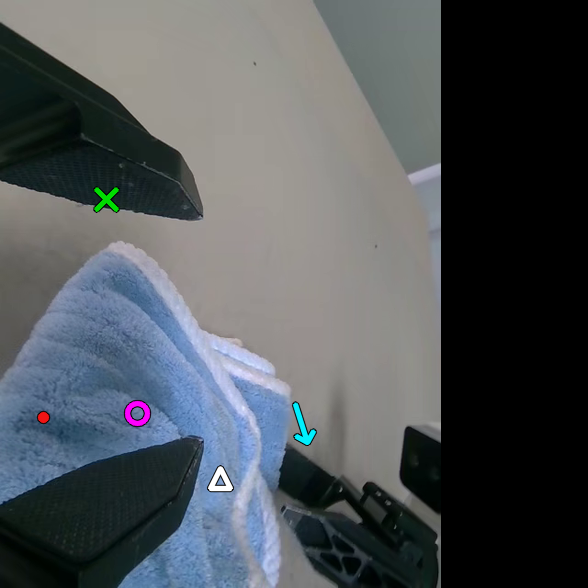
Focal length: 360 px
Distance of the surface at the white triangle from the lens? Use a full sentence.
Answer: In camera coordinates, the surface at the white triangle has a depth of 6.0 inches.
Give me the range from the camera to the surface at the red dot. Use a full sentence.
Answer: The distance from the camera to the surface at the red dot comes out to 4.1 inches.
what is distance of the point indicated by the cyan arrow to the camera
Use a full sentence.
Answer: Looking through the camera, the point indicated by the cyan arrow is about 10.7 inches away.
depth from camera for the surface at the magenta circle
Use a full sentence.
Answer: Seen from the camera, the surface at the magenta circle lies at a depth of 4.8 inches.
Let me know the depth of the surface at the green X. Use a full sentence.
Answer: Relative to the camera, the surface at the green X sits at a depth of 3.4 inches.
